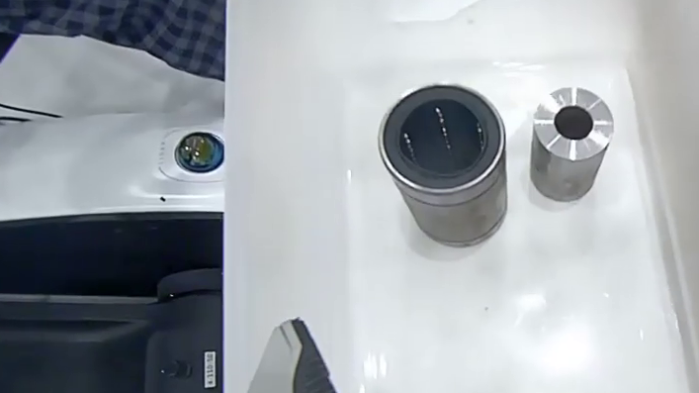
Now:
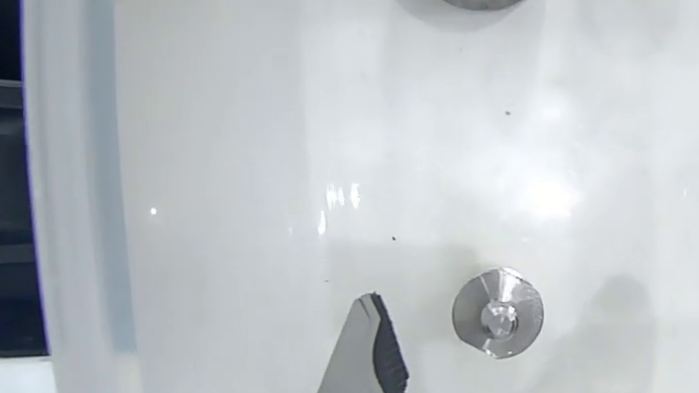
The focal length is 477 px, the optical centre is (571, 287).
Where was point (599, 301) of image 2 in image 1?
out of view
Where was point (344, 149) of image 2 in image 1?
[376, 346]
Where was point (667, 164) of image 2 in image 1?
[601, 330]
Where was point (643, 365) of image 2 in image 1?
out of view
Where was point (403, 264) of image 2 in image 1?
out of view
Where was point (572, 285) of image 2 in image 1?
out of view
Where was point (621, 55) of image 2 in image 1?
[559, 262]
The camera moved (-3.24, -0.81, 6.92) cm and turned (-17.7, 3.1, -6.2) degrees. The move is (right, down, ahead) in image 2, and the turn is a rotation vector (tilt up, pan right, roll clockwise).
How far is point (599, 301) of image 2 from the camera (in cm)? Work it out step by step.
Same point in image 1: out of view, so can't triangulate
Depth ≈ 17.9 cm
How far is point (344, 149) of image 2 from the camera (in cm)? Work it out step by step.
Same point in image 1: (376, 346)
Lens distortion: small
Corrected for the turn = (376, 346) rotated by (17.7, -3.1, 6.2) degrees = (344, 173)
Parallax in y = 173 − 149 = 24 px
Pixels from centre = 173 − 287 = -114 px
Depth = (focal length × move down − pixels from centre × move ahead) ÷ parallax = (477 × (-0.81) − (-114) × 6.92) ÷ 24 = (-386.37 − (-788.88)) ÷ 24 = 402.51 ÷ 24 = 16.8 cm
